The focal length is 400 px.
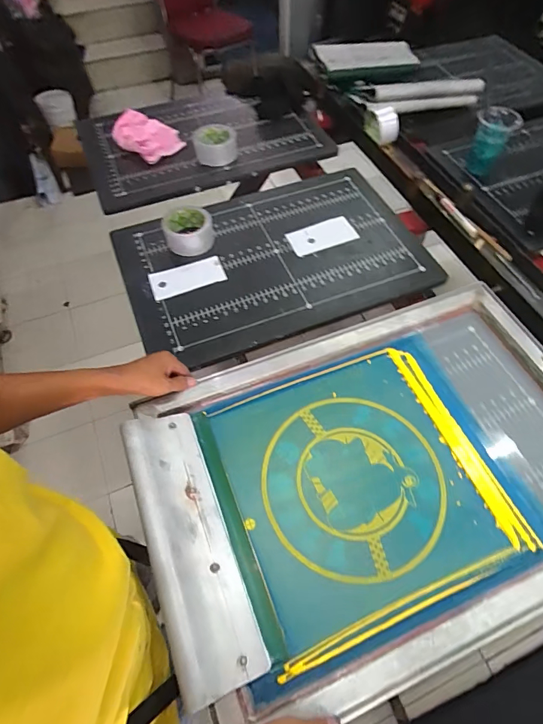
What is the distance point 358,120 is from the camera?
3.615ft

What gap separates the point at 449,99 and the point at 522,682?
1.309m

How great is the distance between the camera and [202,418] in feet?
2.071

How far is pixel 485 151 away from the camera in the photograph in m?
0.964

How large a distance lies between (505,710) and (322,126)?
53.40 inches

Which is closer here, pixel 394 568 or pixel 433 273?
pixel 394 568

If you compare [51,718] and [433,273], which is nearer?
[51,718]

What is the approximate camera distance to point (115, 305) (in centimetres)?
205.7

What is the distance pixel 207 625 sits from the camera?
455mm

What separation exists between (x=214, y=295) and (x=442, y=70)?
4.027 feet

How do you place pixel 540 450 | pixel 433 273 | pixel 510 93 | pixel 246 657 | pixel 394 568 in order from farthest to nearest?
pixel 510 93
pixel 433 273
pixel 540 450
pixel 394 568
pixel 246 657

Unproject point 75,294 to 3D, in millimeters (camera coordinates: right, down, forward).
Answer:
(-996, -338, 2074)

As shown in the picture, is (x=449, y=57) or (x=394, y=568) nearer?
(x=394, y=568)

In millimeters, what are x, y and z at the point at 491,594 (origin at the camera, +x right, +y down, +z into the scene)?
(274, 291, 483)

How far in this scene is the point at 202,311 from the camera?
0.772 m

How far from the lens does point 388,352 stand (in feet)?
2.303

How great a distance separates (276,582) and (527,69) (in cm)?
166.9

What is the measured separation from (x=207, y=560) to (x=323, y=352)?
0.370 m

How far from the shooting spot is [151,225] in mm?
919

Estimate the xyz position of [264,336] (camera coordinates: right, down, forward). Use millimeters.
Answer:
(-13, -46, 733)

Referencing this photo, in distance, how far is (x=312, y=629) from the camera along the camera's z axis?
48.6cm

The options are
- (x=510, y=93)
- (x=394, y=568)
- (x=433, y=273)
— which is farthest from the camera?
(x=510, y=93)

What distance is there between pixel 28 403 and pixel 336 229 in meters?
0.689
